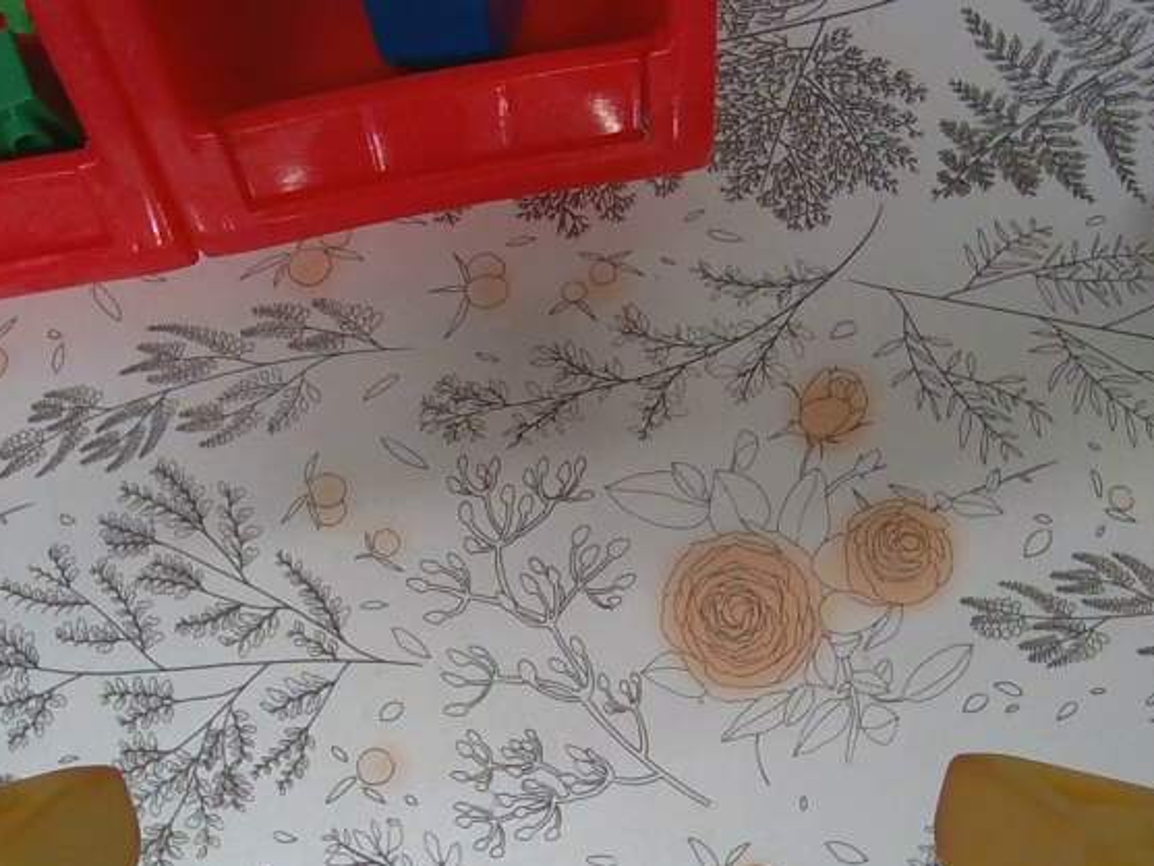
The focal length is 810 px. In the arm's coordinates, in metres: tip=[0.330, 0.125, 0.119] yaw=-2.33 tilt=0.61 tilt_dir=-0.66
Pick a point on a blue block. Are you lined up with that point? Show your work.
Blue block: pixel (419, 32)
Going straight down, the gripper lands at: (563, 715)
Gap right in the image ≈ -0.030 m
Gap up in the image ≈ 0.163 m
Image right, in the arm's axes = (cos(yaw), sin(yaw)) = (cos(-2.33), sin(-2.33)) = (-0.688, -0.725)
Image up, in the arm's axes = (-sin(yaw), cos(yaw)) = (0.725, -0.688)
Move = gap right × image right + gap up × image up = -0.030 × (-0.688, -0.725) + 0.163 × (0.725, -0.688) = (0.139, -0.090) m
New position = tip + move = (0.330, 0.125) + (0.139, -0.090) = (0.469, 0.035) m
Length of the move = √(0.139² + (-0.090)²) = 0.166 m
Lined up (within 0.02 m)? 0.166 ≥ 0.02, so no
